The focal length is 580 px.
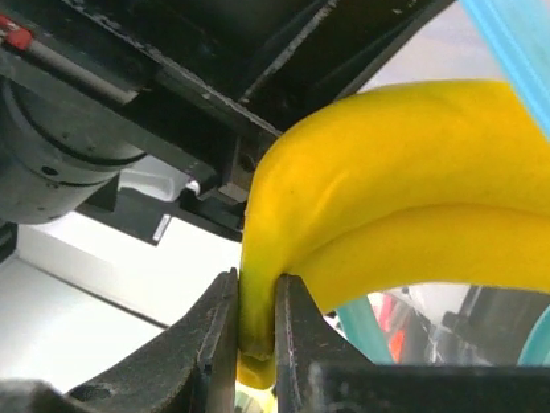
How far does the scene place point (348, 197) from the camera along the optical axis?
5.76 inches

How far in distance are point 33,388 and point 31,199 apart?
0.208 meters

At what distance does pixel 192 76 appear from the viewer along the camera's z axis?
160 millimetres

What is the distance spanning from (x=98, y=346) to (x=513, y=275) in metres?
3.276

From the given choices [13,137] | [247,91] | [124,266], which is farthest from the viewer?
[124,266]

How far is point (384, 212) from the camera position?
15.6 cm

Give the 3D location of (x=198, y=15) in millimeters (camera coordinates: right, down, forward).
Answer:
(-21, -53, 159)

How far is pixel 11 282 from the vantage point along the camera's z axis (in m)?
3.342

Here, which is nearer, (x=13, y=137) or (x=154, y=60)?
(x=154, y=60)

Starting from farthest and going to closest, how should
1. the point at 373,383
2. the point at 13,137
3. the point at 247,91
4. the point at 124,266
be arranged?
the point at 124,266
the point at 13,137
the point at 247,91
the point at 373,383

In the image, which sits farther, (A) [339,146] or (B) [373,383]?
(A) [339,146]

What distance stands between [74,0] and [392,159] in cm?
8.9

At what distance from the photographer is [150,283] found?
3.276 metres

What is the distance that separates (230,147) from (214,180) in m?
0.011

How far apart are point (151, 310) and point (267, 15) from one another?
3.328 meters

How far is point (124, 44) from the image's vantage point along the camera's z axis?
0.153 m

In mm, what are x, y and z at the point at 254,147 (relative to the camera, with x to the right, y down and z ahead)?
(-6, -18, 179)

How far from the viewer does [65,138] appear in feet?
0.621

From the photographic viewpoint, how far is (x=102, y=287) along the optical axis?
3392 mm

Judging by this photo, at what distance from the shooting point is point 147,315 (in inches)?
132.29

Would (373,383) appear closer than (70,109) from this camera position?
Yes

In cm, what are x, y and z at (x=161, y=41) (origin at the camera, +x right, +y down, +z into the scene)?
(-3.0, -4.4, 15.5)

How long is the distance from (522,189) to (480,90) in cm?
3.0
